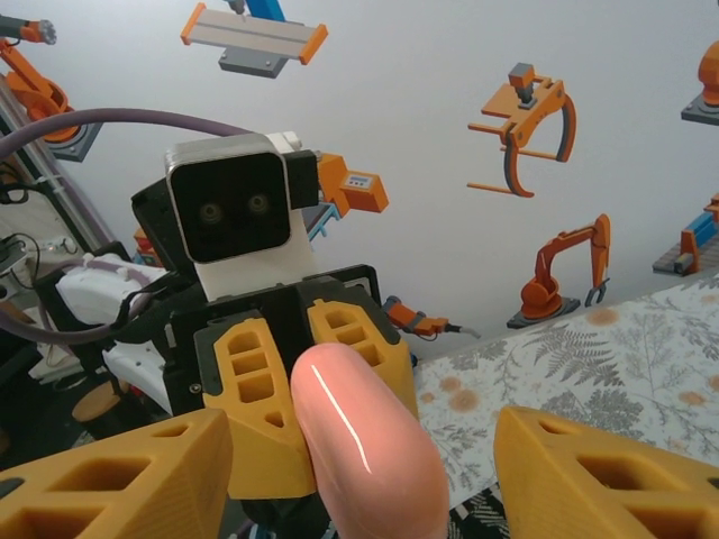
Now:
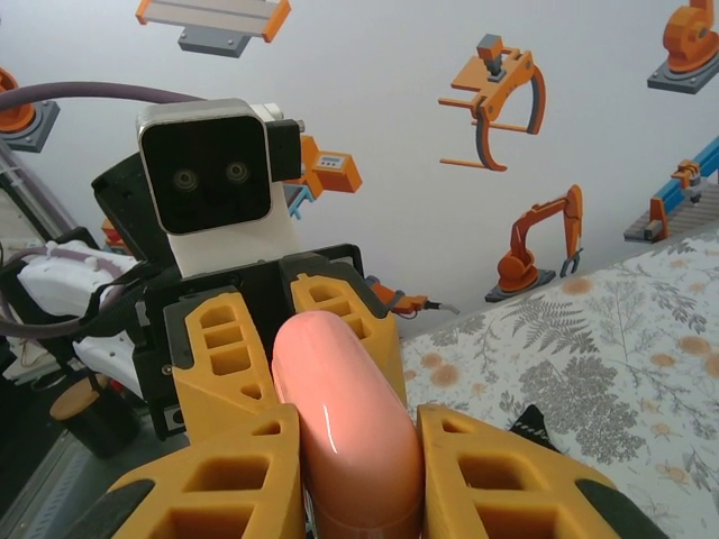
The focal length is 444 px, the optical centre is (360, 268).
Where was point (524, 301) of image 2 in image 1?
[547, 329]
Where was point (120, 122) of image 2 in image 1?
[159, 136]
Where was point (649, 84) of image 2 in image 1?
[683, 117]
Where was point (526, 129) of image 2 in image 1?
[555, 157]
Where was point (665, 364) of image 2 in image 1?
[694, 402]
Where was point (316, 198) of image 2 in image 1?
[342, 216]
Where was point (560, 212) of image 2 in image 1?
[587, 241]
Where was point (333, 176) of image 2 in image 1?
[360, 196]
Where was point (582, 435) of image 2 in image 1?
hidden
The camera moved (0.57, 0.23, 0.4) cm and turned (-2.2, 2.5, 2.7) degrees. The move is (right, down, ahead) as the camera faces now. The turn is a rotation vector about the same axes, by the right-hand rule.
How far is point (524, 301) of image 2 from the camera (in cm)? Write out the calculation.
In image 1: (547, 329)
Lens distortion: small
Without the rotation = (547, 329) rotated by (2.2, -2.5, -2.7) degrees = (526, 303)
Parallax in x = 526 - 524 = 2 px, too small to triangulate
Depth by eye ≈ 66.9 cm
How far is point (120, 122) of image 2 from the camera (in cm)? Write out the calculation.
In image 1: (159, 136)
Lens distortion: small
Without the rotation = (159, 136) rotated by (2.2, -2.5, -2.7) degrees = (126, 125)
Parallax in x = 126 - 120 = 6 px, too small to triangulate
Depth by eye ≈ 59.5 cm
